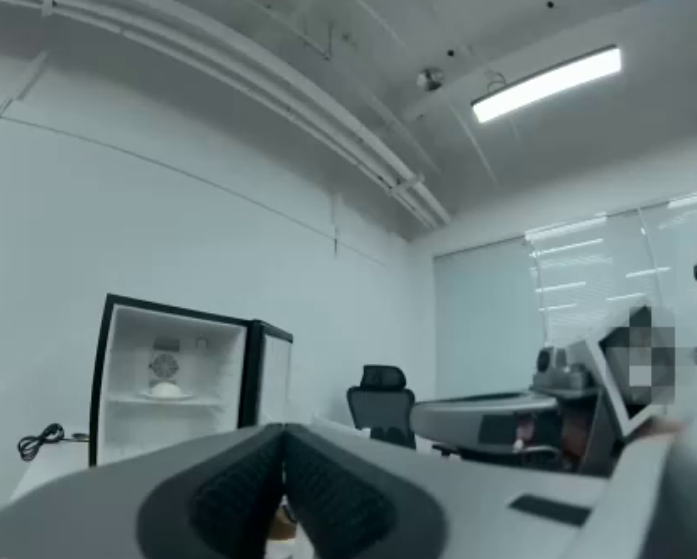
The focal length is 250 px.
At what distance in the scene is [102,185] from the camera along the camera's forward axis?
2.843 ft

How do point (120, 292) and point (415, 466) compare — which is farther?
point (120, 292)

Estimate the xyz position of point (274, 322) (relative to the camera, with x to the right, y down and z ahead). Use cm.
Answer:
(-45.6, 27.2, 153.6)

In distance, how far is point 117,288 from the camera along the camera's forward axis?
0.87 m

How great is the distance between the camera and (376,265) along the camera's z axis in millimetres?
2569

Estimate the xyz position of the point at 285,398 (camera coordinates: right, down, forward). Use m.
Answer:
(-0.241, 0.482, 0.938)

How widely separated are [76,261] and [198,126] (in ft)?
3.73

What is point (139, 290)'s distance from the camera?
0.95 metres

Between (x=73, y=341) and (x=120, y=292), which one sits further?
(x=120, y=292)

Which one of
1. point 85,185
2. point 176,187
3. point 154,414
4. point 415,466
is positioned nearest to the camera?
point 415,466

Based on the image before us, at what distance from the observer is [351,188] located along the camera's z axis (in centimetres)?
249.8

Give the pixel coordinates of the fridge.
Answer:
[170,378]

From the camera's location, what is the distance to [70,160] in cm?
73.7

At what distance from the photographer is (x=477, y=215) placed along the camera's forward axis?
273.2cm

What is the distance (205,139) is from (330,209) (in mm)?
1140

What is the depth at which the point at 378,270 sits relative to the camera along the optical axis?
257.7 centimetres

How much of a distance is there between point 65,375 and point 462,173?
3.79 metres

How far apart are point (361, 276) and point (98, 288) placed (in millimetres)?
1960
